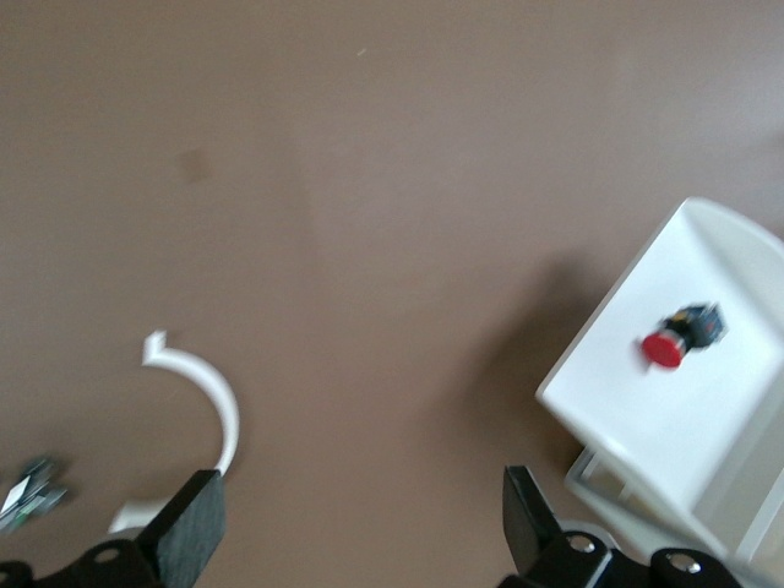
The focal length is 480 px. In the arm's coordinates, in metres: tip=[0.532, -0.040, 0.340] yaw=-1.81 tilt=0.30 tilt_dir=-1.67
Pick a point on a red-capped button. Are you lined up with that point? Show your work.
Red-capped button: at (663, 348)
Where the gripper would land: (287, 345)
Error right in the picture ≈ 0.336 m
Error up in the picture ≈ -0.003 m
Picture right, in the arm's axes = (cos(yaw), sin(yaw)) = (cos(-1.81), sin(-1.81)) = (-0.237, -0.972)
Picture up, in the arm's axes = (-sin(yaw), cos(yaw)) = (0.972, -0.237)
Move = error right × picture right + error up × picture up = 0.336 × (-0.237, -0.972) + (-0.003) × (0.972, -0.237) = (-0.083, -0.326) m
New position = tip + move = (0.532, -0.040) + (-0.083, -0.326) = (0.449, -0.366) m
Length of the move = √((-0.083)² + (-0.326)²) = 0.336 m
Lined up (within 0.02 m)? 0.336 ≥ 0.02, so no
